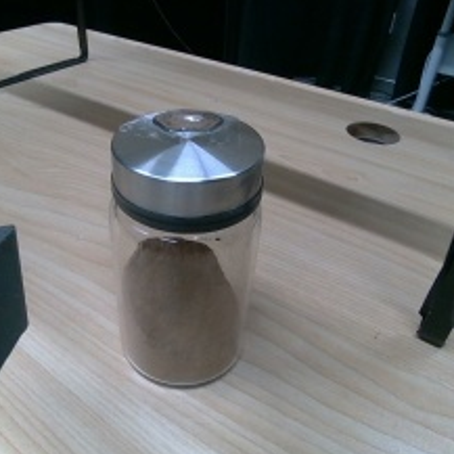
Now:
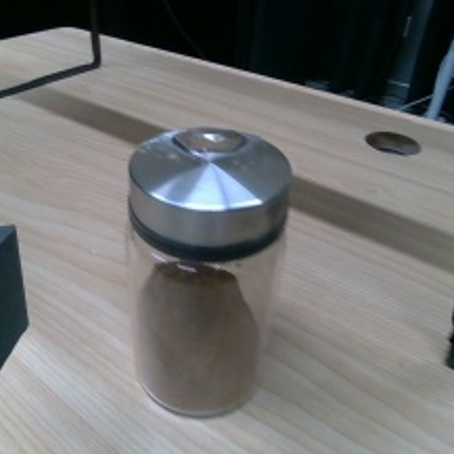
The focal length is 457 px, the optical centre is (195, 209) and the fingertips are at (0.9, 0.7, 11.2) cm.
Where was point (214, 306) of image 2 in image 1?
[194, 278]
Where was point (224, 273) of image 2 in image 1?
[203, 245]
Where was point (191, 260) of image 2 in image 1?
[172, 232]
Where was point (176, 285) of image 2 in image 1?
[158, 257]
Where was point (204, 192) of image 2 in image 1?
[183, 166]
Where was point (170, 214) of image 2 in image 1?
[151, 186]
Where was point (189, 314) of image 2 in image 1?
[170, 287]
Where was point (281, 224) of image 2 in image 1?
[256, 197]
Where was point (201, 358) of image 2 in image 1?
[184, 331]
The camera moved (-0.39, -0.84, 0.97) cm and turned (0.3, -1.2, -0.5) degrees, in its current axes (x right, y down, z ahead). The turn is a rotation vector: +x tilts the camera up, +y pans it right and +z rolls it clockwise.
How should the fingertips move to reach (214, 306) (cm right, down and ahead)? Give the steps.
Same point in image 1: (194, 278)
Lens distortion: small
Without the rotation = (194, 278) rotated by (-0.3, 1.2, 0.5) degrees = (203, 280)
Parallax in y = 280 − 306 = -26 px
Pixels from centre = 280 − 209 = 71 px
Depth = (focal length × move down − pixels from centre × move ahead) ÷ parallax = (457 × (-0.84) − 71 × 0.97) ÷ (-26) = (-383.88 − 68.87) ÷ (-26) = -452.75 ÷ (-26) = 17.4 cm
Right of the camera = (x − centre x) × depth ÷ focal length = (214 − 195) × 17.4 ÷ 457 = 0.7 cm
Down from the camera = (y − centre y) × depth ÷ focal length = (306 − 209) × 17.4 ÷ 457 = 3.7 cm
From the fingertips = (right, down, depth) − fingertips = (0.7, 3.7, 17.4) − (0.9, 0.7, 11.2) = (-0.2, 3.0, 6.2) cm
Between the fingers? no
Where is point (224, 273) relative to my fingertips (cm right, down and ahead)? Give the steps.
Same point in image 1: (203, 245)
Lens distortion: small
Without the rotation = (203, 245) rotated by (-0.3, 1.2, 0.5) degrees = (212, 248)
Parallax in y = 248 − 273 = -25 px
Pixels from centre = 248 − 209 = 39 px
Depth = (focal length × move down − pixels from centre × move ahead) ÷ parallax = (457 × (-0.84) − 39 × 0.97) ÷ (-25) = (-383.88 − 37.83) ÷ (-25) = -421.71 ÷ (-25) = 16.9 cm
Right of the camera = (x − centre x) × depth ÷ focal length = (224 − 195) × 16.9 ÷ 457 = 1.1 cm
Down from the camera = (y − centre y) × depth ÷ focal length = (273 − 209) × 16.9 ÷ 457 = 2.4 cm
From the fingertips = (right, down, depth) − fingertips = (1.1, 2.4, 16.9) − (0.9, 0.7, 11.2) = (0.2, 1.7, 5.7) cm
Between the fingers? no
